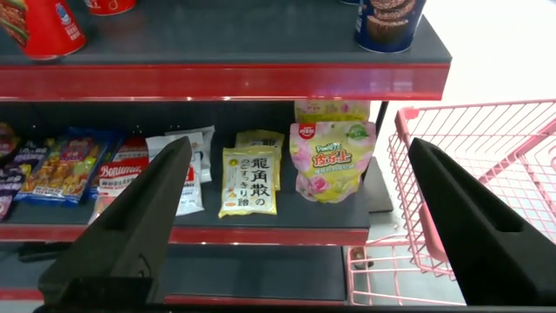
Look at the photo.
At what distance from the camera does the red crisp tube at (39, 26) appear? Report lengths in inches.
Close to 11.4 inches.

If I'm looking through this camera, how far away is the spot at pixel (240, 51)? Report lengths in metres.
The depth is 0.310 metres.

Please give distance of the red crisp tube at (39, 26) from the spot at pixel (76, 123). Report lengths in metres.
Straight line: 0.628 metres.

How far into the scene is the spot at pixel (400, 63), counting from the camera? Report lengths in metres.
Around 0.295 metres.

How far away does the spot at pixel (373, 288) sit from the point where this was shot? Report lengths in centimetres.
106.6 centimetres.

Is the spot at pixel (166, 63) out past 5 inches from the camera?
Yep.

